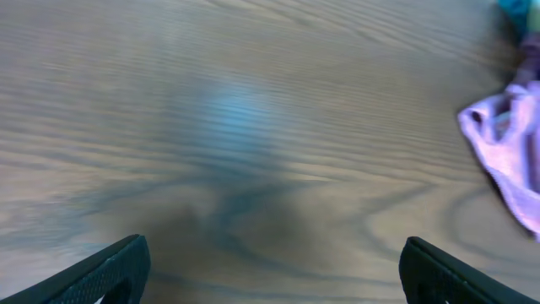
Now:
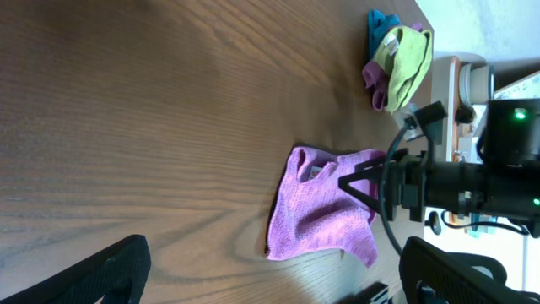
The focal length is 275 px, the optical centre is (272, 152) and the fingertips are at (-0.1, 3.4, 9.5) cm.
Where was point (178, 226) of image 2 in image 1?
[382, 193]
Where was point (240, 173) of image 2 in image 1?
[427, 145]
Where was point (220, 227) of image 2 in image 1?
[428, 202]
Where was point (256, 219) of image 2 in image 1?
[469, 199]
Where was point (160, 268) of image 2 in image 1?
[377, 237]
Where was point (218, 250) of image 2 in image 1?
[437, 230]
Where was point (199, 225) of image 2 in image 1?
[403, 196]
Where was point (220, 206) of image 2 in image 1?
[418, 177]
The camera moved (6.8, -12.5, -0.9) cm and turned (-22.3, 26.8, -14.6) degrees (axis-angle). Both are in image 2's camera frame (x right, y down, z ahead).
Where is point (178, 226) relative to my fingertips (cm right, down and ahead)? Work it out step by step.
Same point in image 1: (382, 193)
Lens distortion: small
Without the rotation = (382, 193) rotated by (22.3, -26.8, 14.6) degrees = (249, 93)
Shift in y = 93 - 226 = -133 px
Pixels from centre = 93 - 152 = -59 px
Depth = (focal length * move down - pixels from centre * move ahead) / shift = (275 * (-12.5) - (-59) * (-0.9)) / (-133) = (-3437.5 - 53.1) / (-133) = -3490.6 / (-133) = 26.2 cm
Right of the camera = (x - centre x) * depth / focal length = (178 - 272) * 26.2 / 275 = -9.0 cm
Down from the camera = (y - centre y) * depth / focal length = (226 - 152) * 26.2 / 275 = 7.1 cm
Offset = (right, down, depth) - fingertips = (-9.0, 7.1, 26.2) - (-0.1, 3.4, 9.5) = (-8.9, 3.7, 16.7) cm
Would the fingertips close on that exact spot? no
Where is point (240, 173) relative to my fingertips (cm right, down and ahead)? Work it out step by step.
Same point in image 1: (427, 145)
Lens distortion: small
Without the rotation = (427, 145) rotated by (22.3, -26.8, 14.6) degrees = (299, 61)
Shift in y = 61 - 173 = -112 px
Pixels from centre = 61 - 152 = -91 px
Depth = (focal length * move down - pixels from centre * move ahead) / shift = (275 * (-12.5) - (-91) * (-0.9)) / (-112) = (-3437.5 - 81.9) / (-112) = -3519.4 / (-112) = 31.4 cm
Right of the camera = (x - centre x) * depth / focal length = (240 - 272) * 31.4 / 275 = -3.7 cm
Down from the camera = (y - centre y) * depth / focal length = (173 - 152) * 31.4 / 275 = 2.4 cm
Offset = (right, down, depth) - fingertips = (-3.7, 2.4, 31.4) - (-0.1, 3.4, 9.5) = (-3.6, -1.0, 21.9) cm
Would the fingertips close on that exact spot? no
